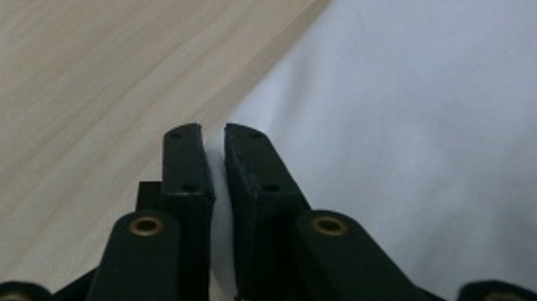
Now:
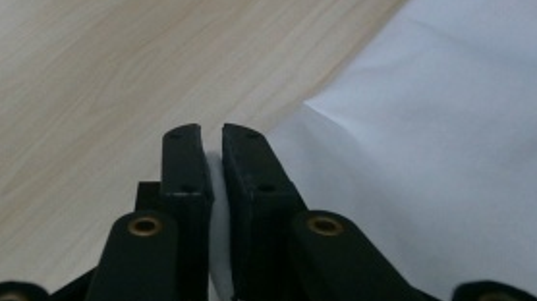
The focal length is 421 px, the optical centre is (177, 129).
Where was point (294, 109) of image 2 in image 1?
[237, 67]
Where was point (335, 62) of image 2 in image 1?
[288, 13]
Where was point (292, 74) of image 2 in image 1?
[234, 26]
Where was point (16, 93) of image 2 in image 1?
out of view
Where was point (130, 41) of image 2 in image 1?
out of view
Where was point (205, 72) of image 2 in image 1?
[121, 24]
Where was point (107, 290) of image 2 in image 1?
on the gripper
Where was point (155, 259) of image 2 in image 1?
on the gripper
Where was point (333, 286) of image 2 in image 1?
on the gripper
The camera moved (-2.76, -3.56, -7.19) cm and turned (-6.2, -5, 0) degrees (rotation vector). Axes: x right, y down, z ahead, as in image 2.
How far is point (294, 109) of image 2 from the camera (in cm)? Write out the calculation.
In image 1: (237, 67)
Lens distortion: small
Without the rotation = (237, 67) rotated by (6.2, 5, 0) degrees = (277, 18)
Disparity in y = 18 - 109 = -91 px
Pixels from centre = 18 - 129 = -111 px
Depth = (focal length × move down - pixels from centre × move ahead) / disparity = (421 × (-3.56) - (-111) × (-7.19)) / (-91) = (-1498.76 - 798.09) / (-91) = -2296.85 / (-91) = 25.2 cm
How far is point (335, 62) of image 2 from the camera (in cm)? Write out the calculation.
In image 1: (288, 13)
Lens distortion: small
Without the rotation = (288, 13) rotated by (6.2, 5, 0) degrees = (333, -42)
Disparity in y = -42 - 62 = -104 px
Pixels from centre = -42 - 129 = -171 px
Depth = (focal length × move down - pixels from centre × move ahead) / disparity = (421 × (-3.56) - (-171) × (-7.19)) / (-104) = (-1498.76 - 1229.49) / (-104) = -2728.25 / (-104) = 26.2 cm
